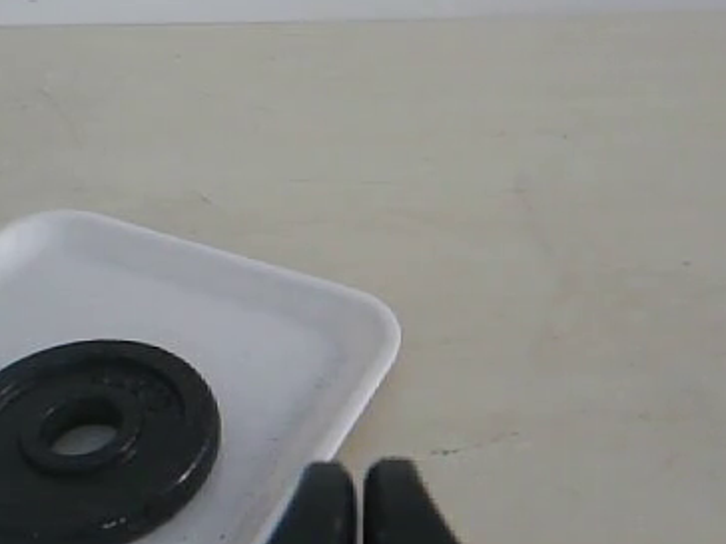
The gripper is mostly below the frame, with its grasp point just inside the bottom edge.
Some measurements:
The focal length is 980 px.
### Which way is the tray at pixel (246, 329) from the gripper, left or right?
For the tray at pixel (246, 329), it's left.

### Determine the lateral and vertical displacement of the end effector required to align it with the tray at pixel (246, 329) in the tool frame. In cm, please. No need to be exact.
The sideways and vertical offset from the gripper's axis to the tray at pixel (246, 329) is 5cm to the left and 10cm down.

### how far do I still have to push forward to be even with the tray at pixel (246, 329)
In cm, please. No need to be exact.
The tray at pixel (246, 329) is 27cm ahead.

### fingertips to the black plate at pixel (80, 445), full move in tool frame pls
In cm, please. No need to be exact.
Measured from the fingertips in the end effector's frame, the black plate at pixel (80, 445) lies 10cm to the left, 11cm down and 21cm forward.

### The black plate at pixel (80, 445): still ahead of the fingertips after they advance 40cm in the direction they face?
No.

